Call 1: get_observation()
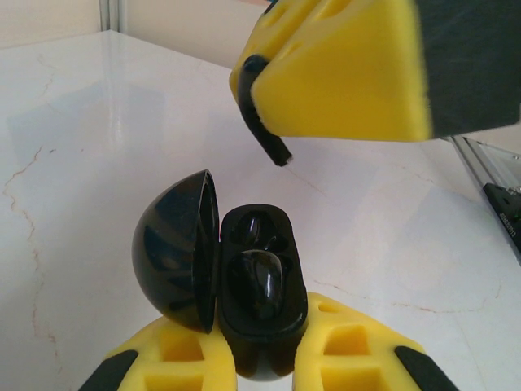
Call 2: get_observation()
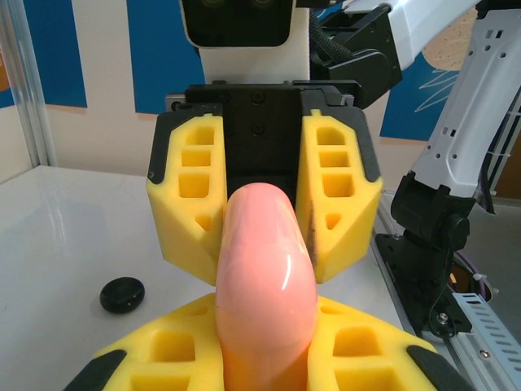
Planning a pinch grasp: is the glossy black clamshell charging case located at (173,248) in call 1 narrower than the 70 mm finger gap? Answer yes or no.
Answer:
Yes
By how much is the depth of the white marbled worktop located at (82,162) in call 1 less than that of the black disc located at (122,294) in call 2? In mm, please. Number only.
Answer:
72
